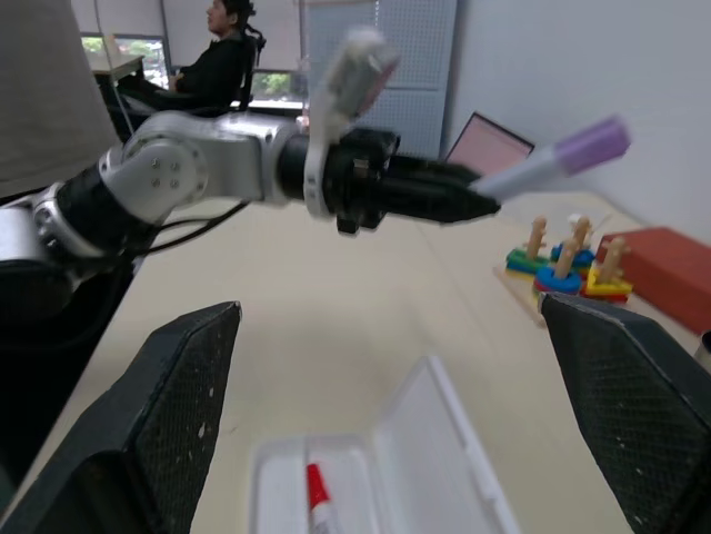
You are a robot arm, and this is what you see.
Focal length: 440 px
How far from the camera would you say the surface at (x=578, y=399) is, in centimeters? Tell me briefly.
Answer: Depth: 9 cm.
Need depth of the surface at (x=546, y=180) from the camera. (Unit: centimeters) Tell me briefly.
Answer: Approximately 26 cm.
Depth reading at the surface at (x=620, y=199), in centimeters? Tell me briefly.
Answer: 83 cm from the camera.
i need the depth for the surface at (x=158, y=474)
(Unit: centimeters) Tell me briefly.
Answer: It's about 6 cm away.
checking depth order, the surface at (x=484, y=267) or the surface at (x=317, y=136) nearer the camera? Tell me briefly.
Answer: The surface at (x=317, y=136) is the nearer one.
